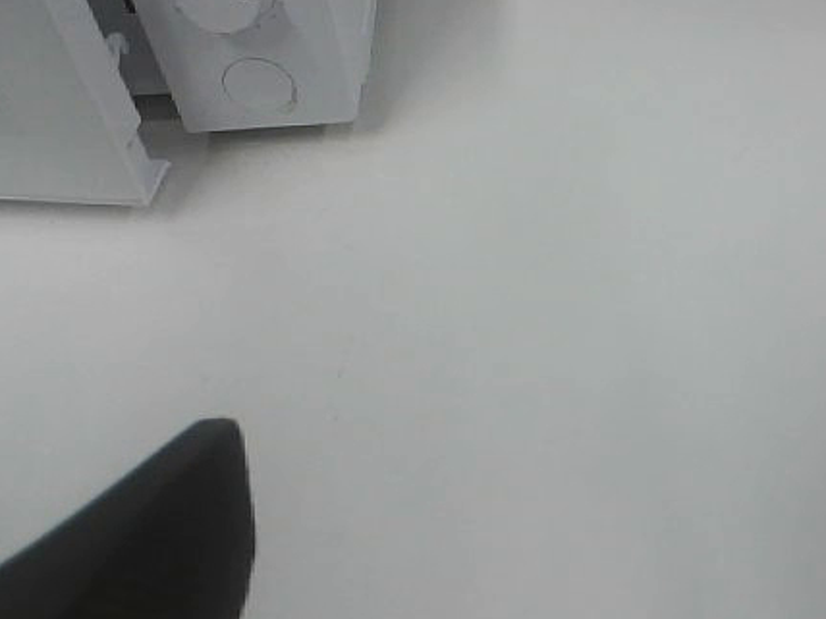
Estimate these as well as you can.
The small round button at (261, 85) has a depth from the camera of 19.6in.
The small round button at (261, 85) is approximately 1.4in in width.
